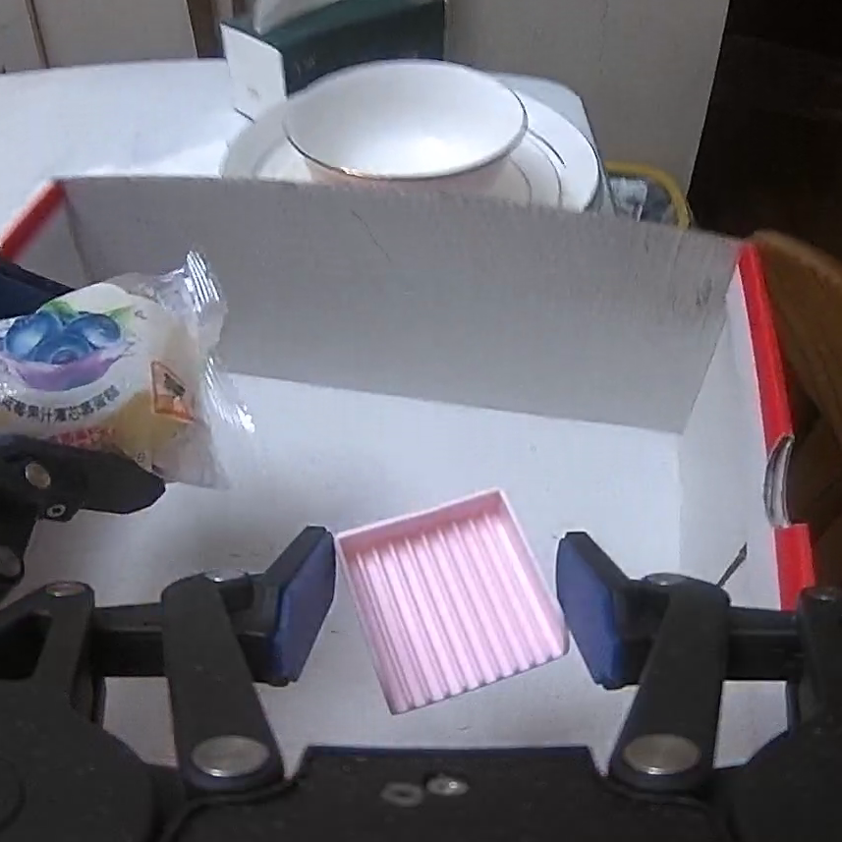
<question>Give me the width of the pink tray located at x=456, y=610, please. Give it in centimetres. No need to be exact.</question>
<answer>Approximately 4 cm.</answer>
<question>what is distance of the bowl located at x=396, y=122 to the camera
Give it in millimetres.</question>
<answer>It's roughly 366 mm from the lens.</answer>
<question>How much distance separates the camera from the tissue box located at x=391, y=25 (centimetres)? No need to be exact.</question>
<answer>Around 48 cm.</answer>
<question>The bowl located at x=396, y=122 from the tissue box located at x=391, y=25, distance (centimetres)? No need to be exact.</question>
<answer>I get 16 cm.</answer>
